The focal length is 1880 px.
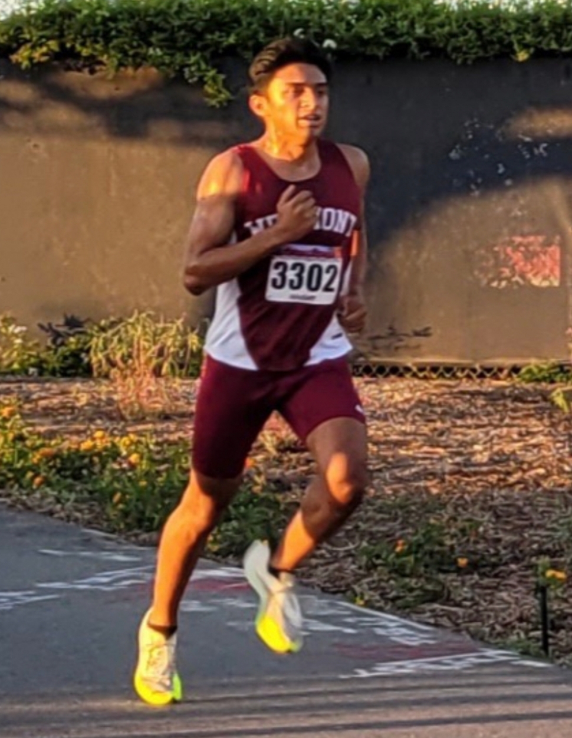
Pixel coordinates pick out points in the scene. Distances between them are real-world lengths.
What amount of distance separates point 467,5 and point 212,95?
6.03 feet

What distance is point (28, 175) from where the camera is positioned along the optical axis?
13.3m

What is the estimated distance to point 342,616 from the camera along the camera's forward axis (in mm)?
6711

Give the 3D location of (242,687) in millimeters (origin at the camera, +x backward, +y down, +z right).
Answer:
(-5801, 983, -134)

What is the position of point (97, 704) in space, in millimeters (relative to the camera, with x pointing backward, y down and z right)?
(-5613, 1000, -565)

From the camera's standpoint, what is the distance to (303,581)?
7316mm

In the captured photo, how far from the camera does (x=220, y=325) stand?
5492 millimetres

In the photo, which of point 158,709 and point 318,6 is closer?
point 158,709

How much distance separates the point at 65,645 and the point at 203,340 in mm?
6638

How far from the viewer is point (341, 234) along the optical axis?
18.2 ft

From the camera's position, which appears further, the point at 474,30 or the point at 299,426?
the point at 474,30

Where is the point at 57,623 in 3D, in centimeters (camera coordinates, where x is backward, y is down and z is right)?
(-667, 90, -81)

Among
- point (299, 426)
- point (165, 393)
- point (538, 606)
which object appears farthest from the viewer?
point (165, 393)

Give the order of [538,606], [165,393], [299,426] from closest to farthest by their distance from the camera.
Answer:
[299,426], [538,606], [165,393]

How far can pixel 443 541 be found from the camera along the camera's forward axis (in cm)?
764

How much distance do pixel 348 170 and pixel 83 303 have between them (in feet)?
25.7

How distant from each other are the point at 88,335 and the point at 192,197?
1.21m

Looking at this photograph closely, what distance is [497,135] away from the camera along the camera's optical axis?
12.9 m

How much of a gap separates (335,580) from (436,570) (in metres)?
0.40

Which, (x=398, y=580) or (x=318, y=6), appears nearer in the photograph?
(x=398, y=580)

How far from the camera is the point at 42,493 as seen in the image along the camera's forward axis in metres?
9.09

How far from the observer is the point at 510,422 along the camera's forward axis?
1080 centimetres

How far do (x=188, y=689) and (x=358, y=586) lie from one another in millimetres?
1513
